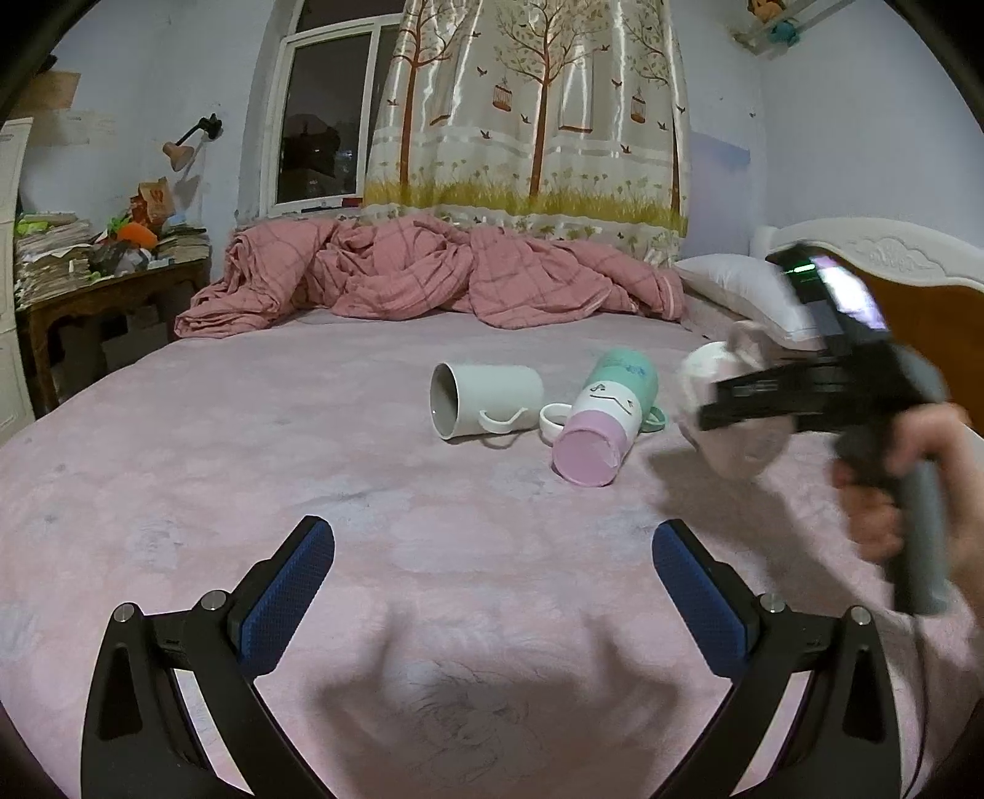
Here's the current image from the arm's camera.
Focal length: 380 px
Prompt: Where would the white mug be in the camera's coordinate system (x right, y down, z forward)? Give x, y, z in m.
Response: (-0.003, -0.010, 0.386)

